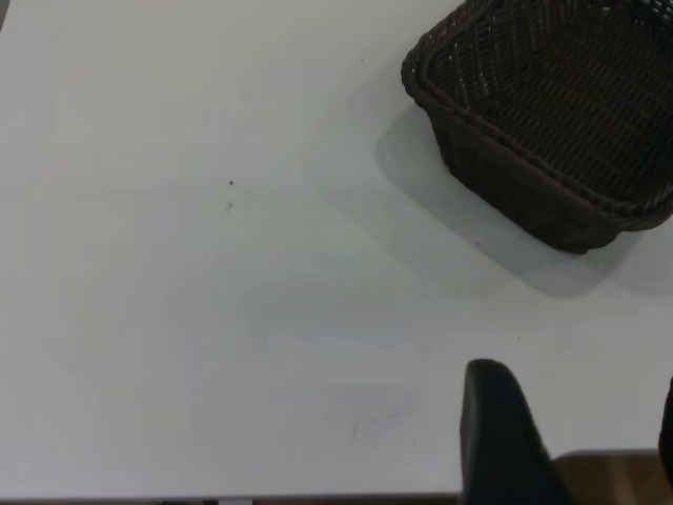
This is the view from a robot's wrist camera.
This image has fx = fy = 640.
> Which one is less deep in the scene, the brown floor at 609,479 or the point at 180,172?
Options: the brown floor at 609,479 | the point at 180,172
the brown floor at 609,479
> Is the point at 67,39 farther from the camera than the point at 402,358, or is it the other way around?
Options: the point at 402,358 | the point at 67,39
the point at 67,39
